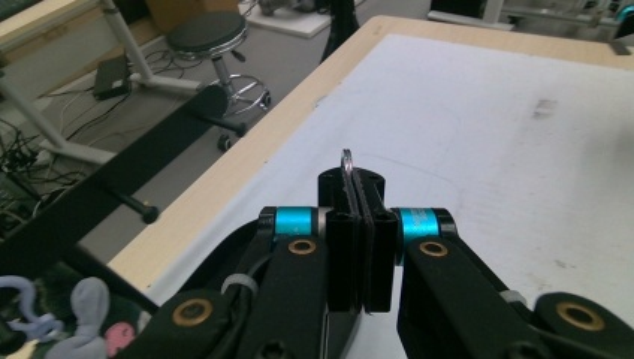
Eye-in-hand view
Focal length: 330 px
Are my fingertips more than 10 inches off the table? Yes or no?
No.
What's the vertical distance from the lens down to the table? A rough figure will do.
It's 12 inches up.
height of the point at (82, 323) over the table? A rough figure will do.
It's 5 inches up.
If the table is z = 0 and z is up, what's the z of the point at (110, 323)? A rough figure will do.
Its height is 5 inches.
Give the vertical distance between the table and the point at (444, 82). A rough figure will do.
Its height is 0 inches.
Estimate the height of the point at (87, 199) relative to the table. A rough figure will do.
It's 7 inches up.
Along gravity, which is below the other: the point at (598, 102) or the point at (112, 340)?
It's the point at (598, 102).
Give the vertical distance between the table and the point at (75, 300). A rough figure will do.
It's 6 inches up.
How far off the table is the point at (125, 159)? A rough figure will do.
It's 8 inches up.
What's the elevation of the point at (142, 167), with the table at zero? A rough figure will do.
It's 7 inches up.
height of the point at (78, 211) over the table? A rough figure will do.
Its height is 7 inches.
